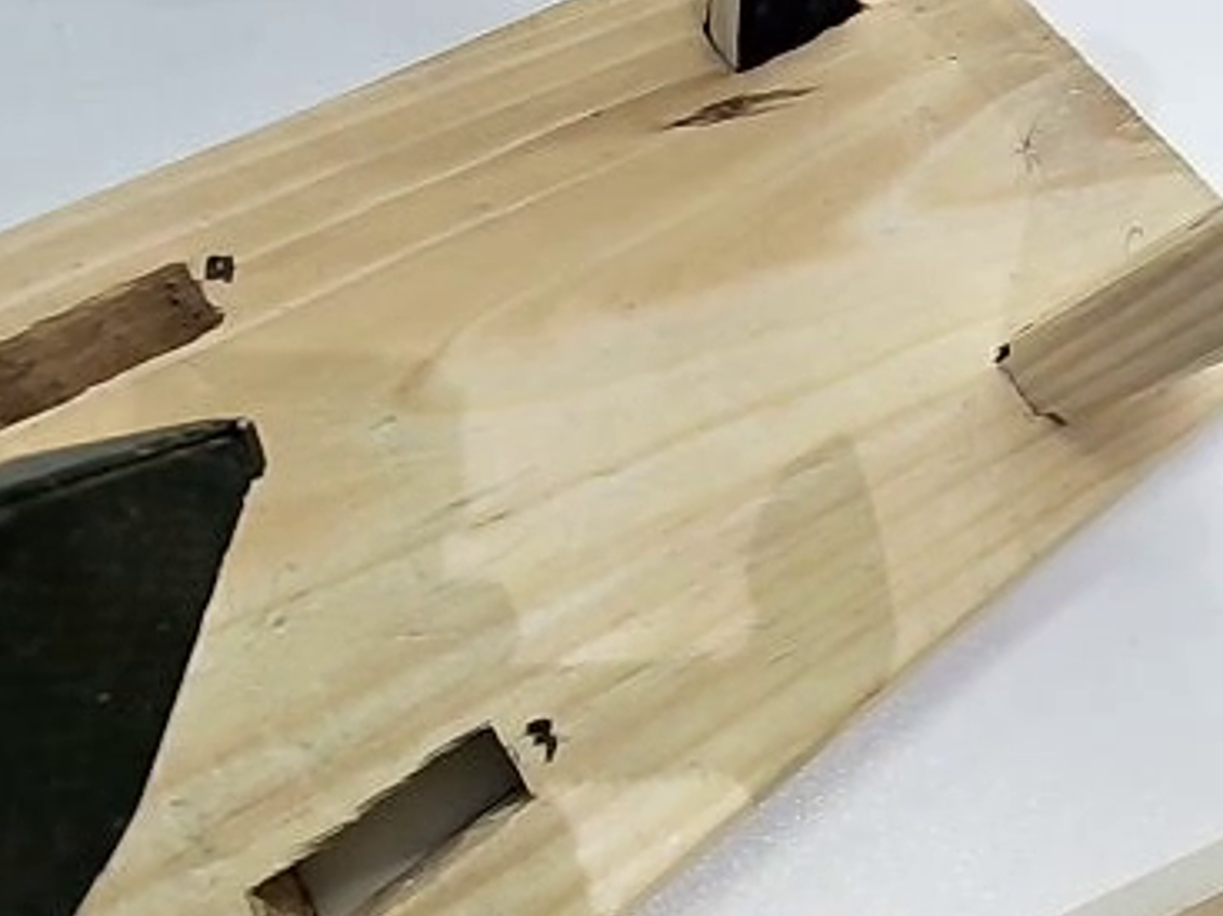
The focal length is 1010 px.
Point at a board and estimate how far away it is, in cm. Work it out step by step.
Location: (604, 334)
Endpoints: (341, 98), (680, 862)
Apparent size = √((680 - 341)² + (862 - 98)²) = 836 px
Actual size ≈ 14.3 cm
Depth = focal length × actual size / apparent size = 1010 × 14.3 / 836 = 17.3 cm
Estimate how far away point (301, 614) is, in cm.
14.7
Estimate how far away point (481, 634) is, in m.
0.149
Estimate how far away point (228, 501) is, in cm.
8.9
